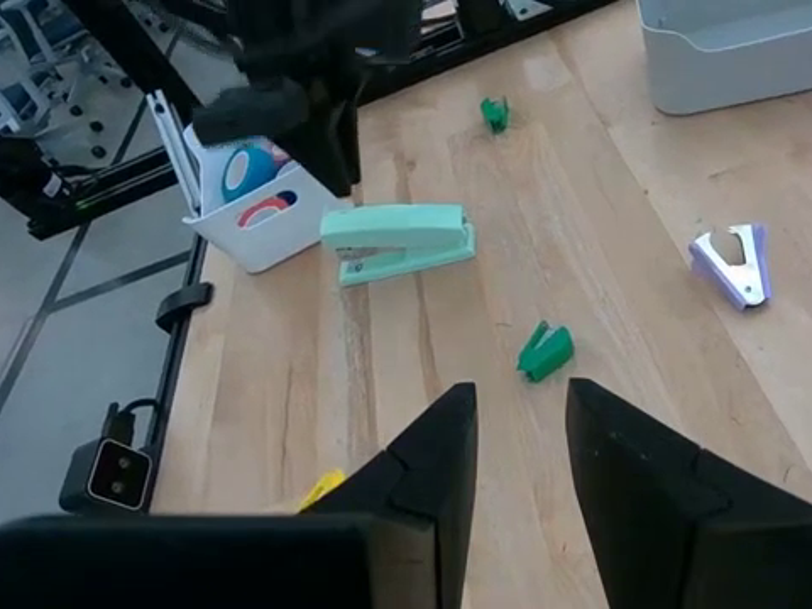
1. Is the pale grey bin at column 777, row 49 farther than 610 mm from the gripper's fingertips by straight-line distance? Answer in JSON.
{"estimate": false}
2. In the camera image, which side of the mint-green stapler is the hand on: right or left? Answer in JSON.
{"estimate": "right"}
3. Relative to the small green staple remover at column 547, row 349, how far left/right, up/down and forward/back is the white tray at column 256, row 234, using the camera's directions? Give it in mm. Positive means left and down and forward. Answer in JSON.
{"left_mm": 240, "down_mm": -93, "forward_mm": 143}
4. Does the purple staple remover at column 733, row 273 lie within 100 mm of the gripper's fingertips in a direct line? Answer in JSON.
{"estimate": false}
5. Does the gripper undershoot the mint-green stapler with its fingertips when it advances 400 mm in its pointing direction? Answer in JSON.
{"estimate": false}
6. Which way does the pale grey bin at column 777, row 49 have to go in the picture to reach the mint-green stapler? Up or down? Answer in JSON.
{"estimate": "down"}
